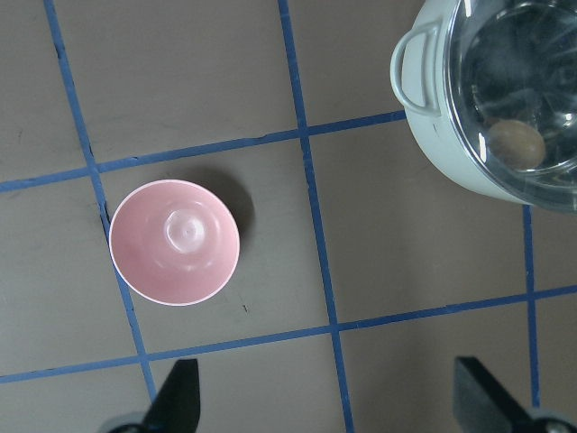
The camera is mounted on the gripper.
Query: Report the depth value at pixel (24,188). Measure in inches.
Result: About 18.6 inches.
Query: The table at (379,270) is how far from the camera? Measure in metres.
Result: Roughly 0.491 metres.
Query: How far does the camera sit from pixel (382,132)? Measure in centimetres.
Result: I'd say 45.8 centimetres.
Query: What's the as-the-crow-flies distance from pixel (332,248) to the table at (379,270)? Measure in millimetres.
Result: Best guess: 62 millimetres.
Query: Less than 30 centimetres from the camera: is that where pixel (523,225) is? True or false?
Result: false
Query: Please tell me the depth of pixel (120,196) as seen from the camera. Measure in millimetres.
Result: It's roughly 473 millimetres from the lens.
